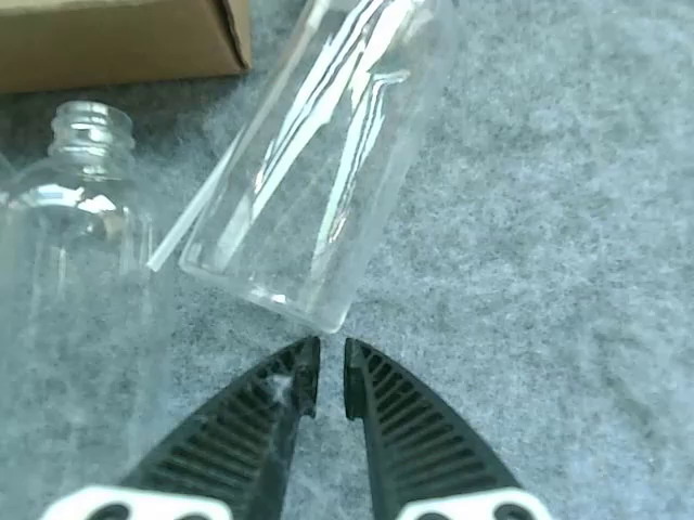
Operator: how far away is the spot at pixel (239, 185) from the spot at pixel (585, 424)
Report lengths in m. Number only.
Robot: 0.117
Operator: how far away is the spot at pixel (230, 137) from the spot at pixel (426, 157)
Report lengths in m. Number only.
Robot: 0.059
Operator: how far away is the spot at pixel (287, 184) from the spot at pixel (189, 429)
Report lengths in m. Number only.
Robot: 0.076
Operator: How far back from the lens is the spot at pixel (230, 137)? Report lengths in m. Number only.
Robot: 0.147
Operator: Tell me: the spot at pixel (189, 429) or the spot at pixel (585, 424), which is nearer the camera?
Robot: spot at pixel (189, 429)
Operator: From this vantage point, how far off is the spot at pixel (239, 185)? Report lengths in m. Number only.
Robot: 0.145
